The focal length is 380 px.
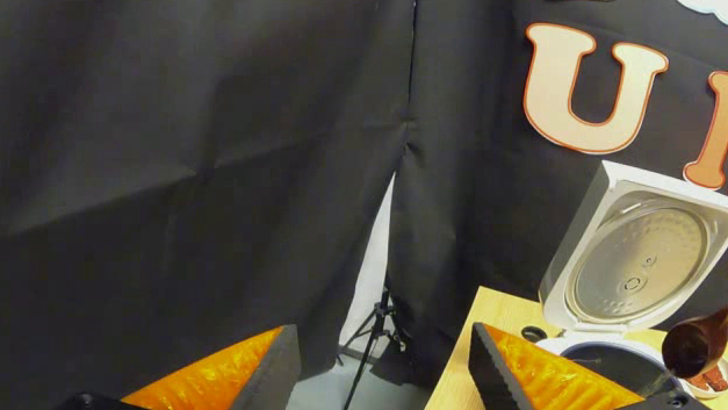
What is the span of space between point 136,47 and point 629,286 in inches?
24.56

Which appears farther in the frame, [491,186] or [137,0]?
[491,186]

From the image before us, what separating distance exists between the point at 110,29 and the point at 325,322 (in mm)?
1067

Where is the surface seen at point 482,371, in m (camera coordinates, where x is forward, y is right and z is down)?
(0.126, 0.045, 0.074)

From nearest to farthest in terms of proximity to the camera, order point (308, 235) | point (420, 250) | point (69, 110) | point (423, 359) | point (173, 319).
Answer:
1. point (69, 110)
2. point (173, 319)
3. point (308, 235)
4. point (420, 250)
5. point (423, 359)

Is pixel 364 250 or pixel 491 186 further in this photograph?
pixel 364 250

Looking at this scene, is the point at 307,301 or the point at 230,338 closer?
the point at 230,338

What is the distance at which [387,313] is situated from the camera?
1.224m

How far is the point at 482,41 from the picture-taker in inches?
32.63

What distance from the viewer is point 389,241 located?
1.111 m

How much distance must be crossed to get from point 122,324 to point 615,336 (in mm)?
625

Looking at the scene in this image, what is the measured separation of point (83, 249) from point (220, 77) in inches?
9.77

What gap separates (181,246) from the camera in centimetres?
39.6

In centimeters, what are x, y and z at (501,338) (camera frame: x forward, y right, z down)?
(12.9, 5.2, 6.0)

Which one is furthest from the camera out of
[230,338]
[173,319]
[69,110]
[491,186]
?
[491,186]

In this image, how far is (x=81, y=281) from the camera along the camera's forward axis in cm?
27.0

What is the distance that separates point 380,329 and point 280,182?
34.84 inches

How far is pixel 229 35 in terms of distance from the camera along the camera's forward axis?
352mm

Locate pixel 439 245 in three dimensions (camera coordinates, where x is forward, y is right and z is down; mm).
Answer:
(1071, 221, 138)

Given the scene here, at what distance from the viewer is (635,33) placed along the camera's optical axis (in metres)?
0.589

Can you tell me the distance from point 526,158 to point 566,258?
21.70 inches

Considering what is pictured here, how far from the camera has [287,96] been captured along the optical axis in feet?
1.646

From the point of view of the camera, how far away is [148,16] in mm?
253
